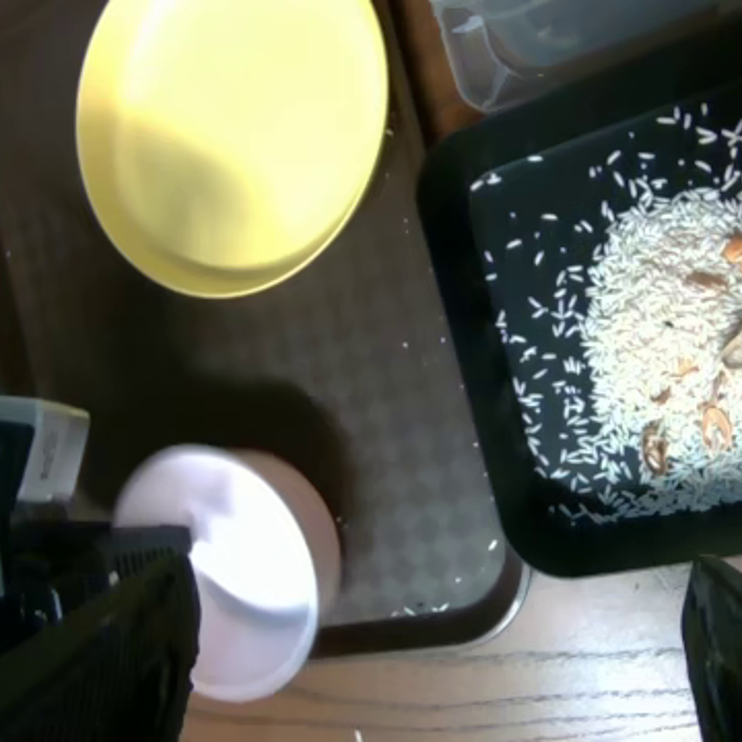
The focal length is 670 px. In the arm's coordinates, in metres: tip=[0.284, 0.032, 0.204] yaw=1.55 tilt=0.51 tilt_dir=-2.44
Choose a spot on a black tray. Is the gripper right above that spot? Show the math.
Black tray: at (734, 64)
Where the gripper would land: (604, 426)
Gap right in the image ≈ 0.048 m
Gap up in the image ≈ 0.147 m
Image right, in the arm's axes = (cos(yaw), sin(yaw)) = (cos(1.55), sin(1.55)) = (0.021, 1.000)
Image up, in the arm's axes = (-sin(yaw), cos(yaw)) = (-1.000, 0.021)
Move = gap right × image right + gap up × image up = 0.048 × (0.021, 1.000) + 0.147 × (-1.000, 0.021) = (-0.146, 0.051) m
New position = tip + move = (0.284, 0.032) + (-0.146, 0.051) = (0.138, 0.083) m
Distance to move = √((-0.146)² + 0.051²) = 0.155 m
Lined up (within 0.02 m)? 0.155 ≥ 0.02, so no
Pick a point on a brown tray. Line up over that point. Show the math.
Brown tray: at (304, 372)
Where the gripper would land: (604, 426)
Gap right in the image ≈ -0.151 m
Gap up in the image ≈ 0.020 m
Image right, in the arm's axes = (cos(yaw), sin(yaw)) = (cos(1.55), sin(1.55)) = (0.021, 1.000)
Image up, in the arm's axes = (-sin(yaw), cos(yaw)) = (-1.000, 0.021)
Move = gap right × image right + gap up × image up = -0.151 × (0.021, 1.000) + 0.020 × (-1.000, 0.021) = (-0.023, -0.151) m
New position = tip + move = (0.284, 0.032) + (-0.023, -0.151) = (0.261, -0.119) m
Distance to move = √((-0.023)² + (-0.151)²) = 0.153 m
Already lined up (within 0.02 m)? 0.153 ≥ 0.02, so no
